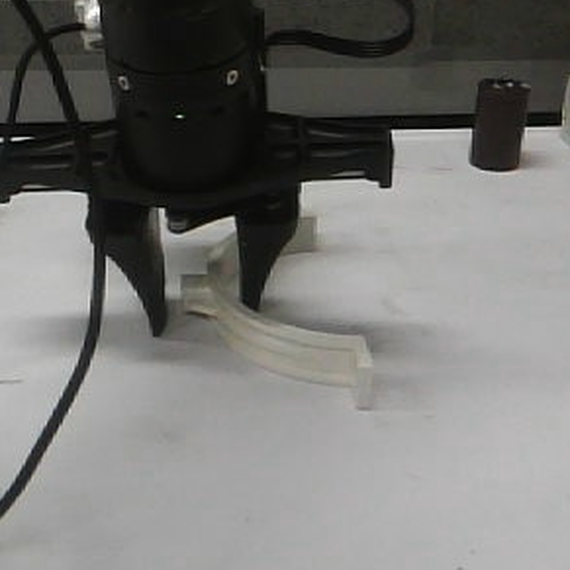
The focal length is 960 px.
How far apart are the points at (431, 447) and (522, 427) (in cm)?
3.9
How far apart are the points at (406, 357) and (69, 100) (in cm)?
33.2
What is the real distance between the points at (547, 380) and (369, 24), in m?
0.292
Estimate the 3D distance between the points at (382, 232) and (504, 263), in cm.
6.6
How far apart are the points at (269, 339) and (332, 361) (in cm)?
2.8
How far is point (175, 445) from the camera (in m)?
0.366
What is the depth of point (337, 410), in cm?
38.2
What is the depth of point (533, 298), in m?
0.459
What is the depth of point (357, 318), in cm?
44.4
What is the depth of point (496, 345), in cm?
42.4
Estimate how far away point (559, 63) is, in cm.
65.2
